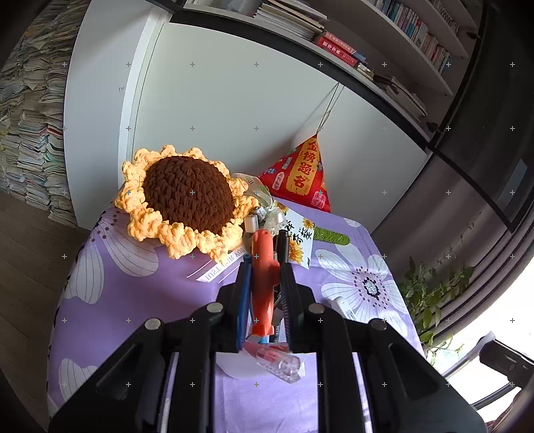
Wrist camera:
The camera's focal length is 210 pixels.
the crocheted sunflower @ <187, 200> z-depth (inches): 8.9
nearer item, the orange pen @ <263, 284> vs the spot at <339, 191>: orange pen @ <263, 284>
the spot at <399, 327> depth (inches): 11.8
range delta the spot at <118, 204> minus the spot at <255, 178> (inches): -4.4
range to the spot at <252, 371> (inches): 5.5
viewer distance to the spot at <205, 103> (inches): 18.1
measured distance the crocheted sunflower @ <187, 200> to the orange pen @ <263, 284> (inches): 6.2
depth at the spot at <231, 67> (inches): 15.9
